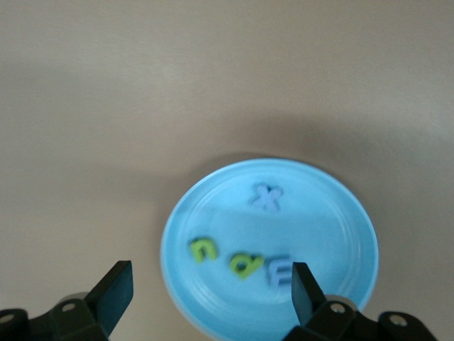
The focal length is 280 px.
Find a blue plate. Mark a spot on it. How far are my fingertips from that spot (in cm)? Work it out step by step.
Where the fingertips would meet: pixel (211, 277), depth ~ 16.4 cm
Blue plate: pixel (320, 226), depth ~ 26.6 cm
Ahead = object depth - fingertip depth = 26.6 - 16.4 = 10.2 cm
Right of the fingertips ~ 9.9 cm
Down from the fingertips ~ -1.0 cm
Straight-line distance = sqrt(ahead**2 + right**2 + down**2) = sqrt(10.2**2 + 9.9**2 + (-1.0)**2) = 14.2 cm
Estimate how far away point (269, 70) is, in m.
0.242
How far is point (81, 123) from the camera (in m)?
0.267
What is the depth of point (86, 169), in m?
0.278
